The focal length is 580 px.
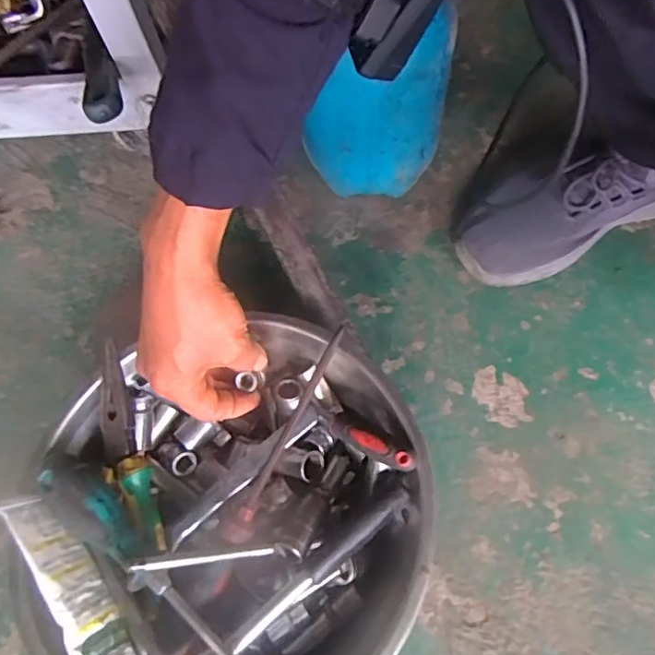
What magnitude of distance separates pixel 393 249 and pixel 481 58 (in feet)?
0.944

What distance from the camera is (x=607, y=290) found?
0.516 meters

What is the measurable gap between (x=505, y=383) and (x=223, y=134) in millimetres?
318

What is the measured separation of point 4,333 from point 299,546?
13.47 inches

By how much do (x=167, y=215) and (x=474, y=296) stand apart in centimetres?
30.2

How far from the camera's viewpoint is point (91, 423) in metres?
0.438

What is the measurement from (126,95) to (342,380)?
30.2 cm

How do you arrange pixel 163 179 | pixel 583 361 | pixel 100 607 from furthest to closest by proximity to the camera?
1. pixel 583 361
2. pixel 100 607
3. pixel 163 179

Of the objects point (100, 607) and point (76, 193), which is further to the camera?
point (76, 193)

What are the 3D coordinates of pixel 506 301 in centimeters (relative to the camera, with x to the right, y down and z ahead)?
(16.6, -2.6, 52.5)

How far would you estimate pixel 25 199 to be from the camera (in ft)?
1.947

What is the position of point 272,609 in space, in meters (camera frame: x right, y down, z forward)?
(-0.033, 0.173, 0.371)

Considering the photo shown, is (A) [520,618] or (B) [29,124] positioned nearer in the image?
(A) [520,618]

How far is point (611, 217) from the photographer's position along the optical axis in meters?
0.501

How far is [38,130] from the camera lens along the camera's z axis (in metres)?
0.531

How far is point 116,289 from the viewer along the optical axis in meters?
0.547

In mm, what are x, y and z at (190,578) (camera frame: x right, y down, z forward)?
(-87, 160, 385)

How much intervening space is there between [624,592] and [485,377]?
184 mm

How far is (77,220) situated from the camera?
0.586 meters

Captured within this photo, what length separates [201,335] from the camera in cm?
36.4

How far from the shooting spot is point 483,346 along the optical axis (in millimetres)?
505

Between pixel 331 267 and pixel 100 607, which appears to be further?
pixel 331 267

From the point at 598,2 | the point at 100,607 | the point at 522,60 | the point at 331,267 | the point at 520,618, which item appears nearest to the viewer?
the point at 598,2
